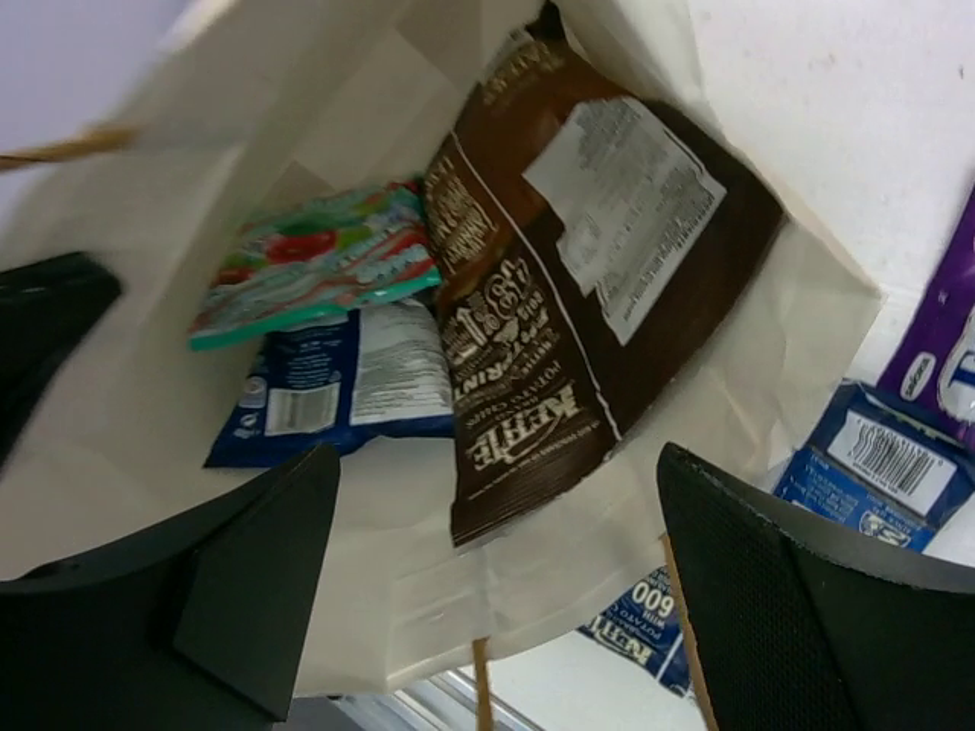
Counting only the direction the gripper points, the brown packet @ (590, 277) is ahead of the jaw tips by 0.11 metres.
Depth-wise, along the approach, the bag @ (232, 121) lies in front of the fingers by 0.07 metres.
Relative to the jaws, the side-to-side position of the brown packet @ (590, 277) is 0.04 metres to the right.
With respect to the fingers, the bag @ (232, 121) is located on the left.
